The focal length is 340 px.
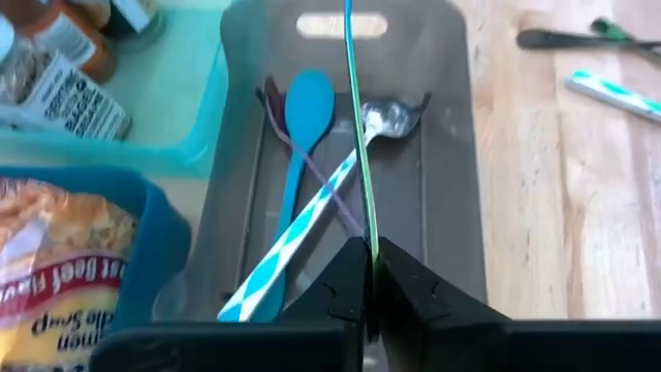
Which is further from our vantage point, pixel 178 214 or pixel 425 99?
pixel 425 99

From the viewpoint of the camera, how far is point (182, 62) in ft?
0.94

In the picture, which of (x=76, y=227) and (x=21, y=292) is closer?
(x=21, y=292)

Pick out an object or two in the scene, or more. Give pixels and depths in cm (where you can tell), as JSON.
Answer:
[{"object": "thin green handle", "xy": [359, 126]}, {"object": "teal-and-white striped spoon", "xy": [280, 254], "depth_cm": 19.0}, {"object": "blue spoon", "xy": [305, 114], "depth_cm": 24.7}]

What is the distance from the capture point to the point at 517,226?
0.22 m

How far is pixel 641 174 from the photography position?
8.95 inches

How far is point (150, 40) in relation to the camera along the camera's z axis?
0.959ft

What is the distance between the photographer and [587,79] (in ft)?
0.81

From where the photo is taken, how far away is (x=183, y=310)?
20.9 centimetres

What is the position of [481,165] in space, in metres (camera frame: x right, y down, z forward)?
(0.106, -0.017, 0.238)

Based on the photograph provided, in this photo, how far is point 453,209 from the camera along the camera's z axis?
22.8cm

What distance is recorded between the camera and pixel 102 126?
0.24 m

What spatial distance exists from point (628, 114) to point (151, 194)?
324 millimetres

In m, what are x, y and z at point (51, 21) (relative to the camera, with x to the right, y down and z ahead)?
(-0.195, -0.117, 0.229)

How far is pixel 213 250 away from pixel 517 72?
10.44 inches

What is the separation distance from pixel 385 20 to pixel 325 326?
0.669ft

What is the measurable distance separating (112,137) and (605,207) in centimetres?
35.3

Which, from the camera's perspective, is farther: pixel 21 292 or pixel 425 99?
pixel 425 99
